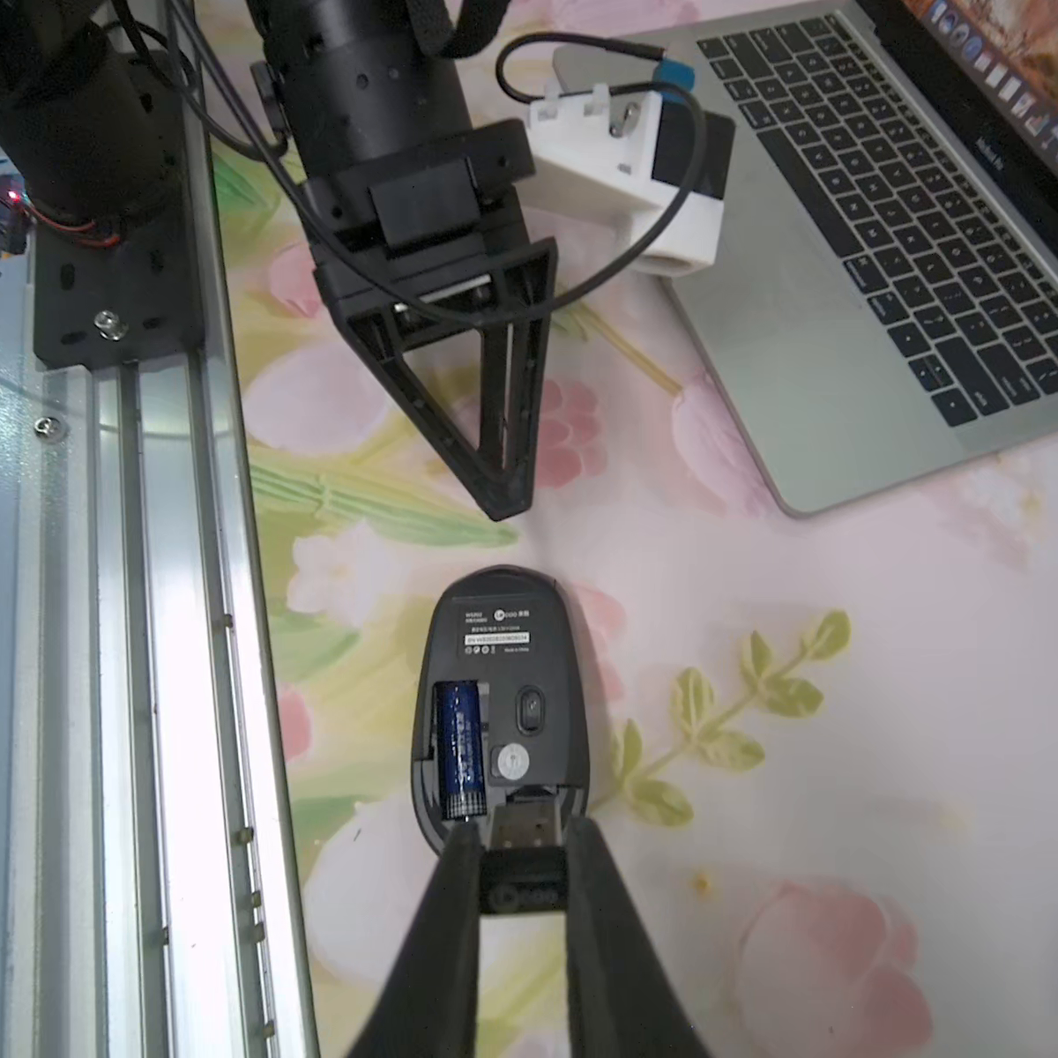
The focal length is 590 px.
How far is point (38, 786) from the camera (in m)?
0.212
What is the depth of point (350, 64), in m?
0.168
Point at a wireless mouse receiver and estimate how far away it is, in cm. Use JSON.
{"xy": [499, 714], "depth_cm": 20.0}
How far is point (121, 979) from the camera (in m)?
0.194
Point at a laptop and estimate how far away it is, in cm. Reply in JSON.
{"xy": [1033, 200], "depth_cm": 32.7}
